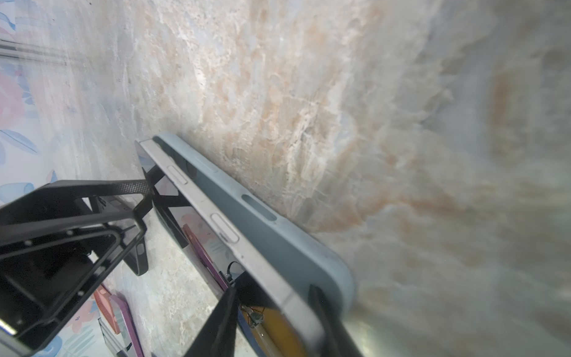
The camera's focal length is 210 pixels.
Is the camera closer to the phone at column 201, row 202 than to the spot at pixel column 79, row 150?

yep

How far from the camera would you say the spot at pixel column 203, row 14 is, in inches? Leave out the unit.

4.1

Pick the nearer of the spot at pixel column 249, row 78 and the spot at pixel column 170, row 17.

spot at pixel column 249, row 78

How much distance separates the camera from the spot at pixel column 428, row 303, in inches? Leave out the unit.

2.9

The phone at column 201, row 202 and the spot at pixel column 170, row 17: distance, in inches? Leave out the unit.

4.2

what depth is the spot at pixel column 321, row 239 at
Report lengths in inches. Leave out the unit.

3.6

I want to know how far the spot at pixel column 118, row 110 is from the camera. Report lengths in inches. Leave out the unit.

7.5

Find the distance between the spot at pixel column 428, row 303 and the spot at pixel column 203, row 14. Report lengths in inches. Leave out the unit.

6.0

